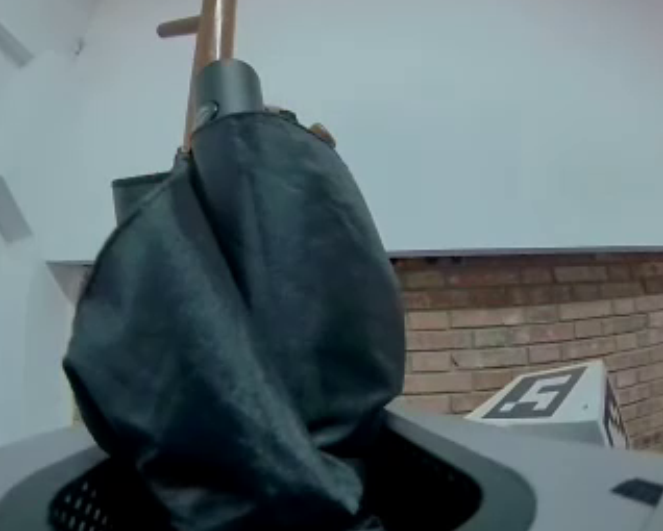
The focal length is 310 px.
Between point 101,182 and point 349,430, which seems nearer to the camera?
point 349,430

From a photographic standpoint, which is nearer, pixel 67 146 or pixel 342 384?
pixel 342 384

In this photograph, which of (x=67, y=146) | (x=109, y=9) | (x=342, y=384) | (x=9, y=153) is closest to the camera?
(x=342, y=384)

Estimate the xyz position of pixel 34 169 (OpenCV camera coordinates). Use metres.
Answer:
(-0.952, -0.325, 0.715)

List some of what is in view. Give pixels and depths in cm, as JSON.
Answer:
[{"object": "umbrella", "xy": [242, 340], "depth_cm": 6.7}]

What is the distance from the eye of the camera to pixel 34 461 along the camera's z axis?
0.049 metres

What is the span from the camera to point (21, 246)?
0.665 m

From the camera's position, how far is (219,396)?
6.1cm

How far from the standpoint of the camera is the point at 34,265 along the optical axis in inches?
27.34

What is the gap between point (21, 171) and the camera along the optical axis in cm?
67.0

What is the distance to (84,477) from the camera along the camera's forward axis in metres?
0.053

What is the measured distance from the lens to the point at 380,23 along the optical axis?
90.2cm

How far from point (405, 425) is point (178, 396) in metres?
0.066

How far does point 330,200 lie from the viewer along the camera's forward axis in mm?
84

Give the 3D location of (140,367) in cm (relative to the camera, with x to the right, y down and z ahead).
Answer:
(-4.2, 2.4, 6.1)

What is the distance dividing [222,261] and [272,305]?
0.64 inches

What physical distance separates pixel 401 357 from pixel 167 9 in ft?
4.845

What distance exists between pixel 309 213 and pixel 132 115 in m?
1.083
